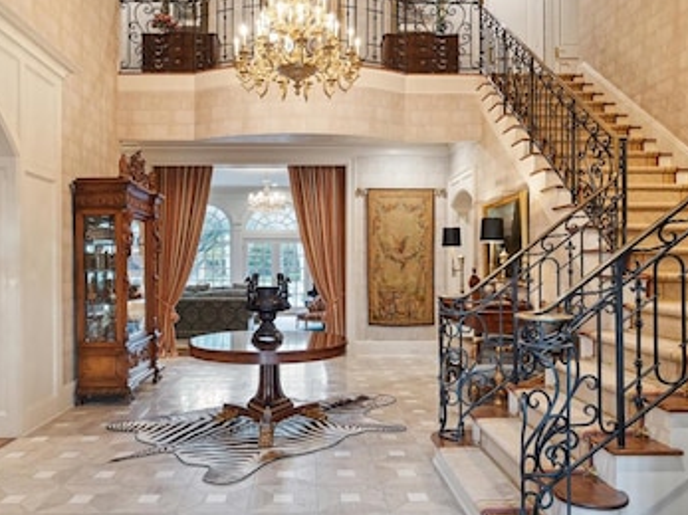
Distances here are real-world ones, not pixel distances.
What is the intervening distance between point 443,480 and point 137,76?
262 inches

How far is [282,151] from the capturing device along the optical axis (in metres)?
9.93

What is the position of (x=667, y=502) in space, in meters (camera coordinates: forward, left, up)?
(2.87, -1.47, -1.13)

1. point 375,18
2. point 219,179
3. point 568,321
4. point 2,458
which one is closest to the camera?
point 568,321

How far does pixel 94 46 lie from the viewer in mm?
6956

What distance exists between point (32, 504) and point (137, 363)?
3.26 metres

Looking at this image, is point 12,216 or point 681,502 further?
point 12,216

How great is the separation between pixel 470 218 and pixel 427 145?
4.46ft

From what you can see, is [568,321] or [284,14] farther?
[284,14]

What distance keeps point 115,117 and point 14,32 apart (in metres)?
3.03

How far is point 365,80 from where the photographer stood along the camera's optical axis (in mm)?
8311

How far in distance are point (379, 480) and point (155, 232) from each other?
16.2ft

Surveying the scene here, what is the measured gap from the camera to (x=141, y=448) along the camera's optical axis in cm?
469

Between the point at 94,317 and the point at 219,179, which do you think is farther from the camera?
the point at 219,179

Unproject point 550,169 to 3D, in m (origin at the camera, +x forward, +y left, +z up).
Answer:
(6.31, -2.04, 0.87)

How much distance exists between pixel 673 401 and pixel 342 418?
321 centimetres

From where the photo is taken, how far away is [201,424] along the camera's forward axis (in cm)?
534

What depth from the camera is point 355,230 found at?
10.0 meters

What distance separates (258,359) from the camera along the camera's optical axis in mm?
4679

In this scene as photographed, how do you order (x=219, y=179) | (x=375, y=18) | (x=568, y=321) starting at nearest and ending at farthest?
(x=568, y=321) < (x=375, y=18) < (x=219, y=179)

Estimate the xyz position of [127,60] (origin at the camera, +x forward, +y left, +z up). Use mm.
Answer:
(8954, 3213, 2903)

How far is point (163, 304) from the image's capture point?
9927 mm

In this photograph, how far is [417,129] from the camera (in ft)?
28.2
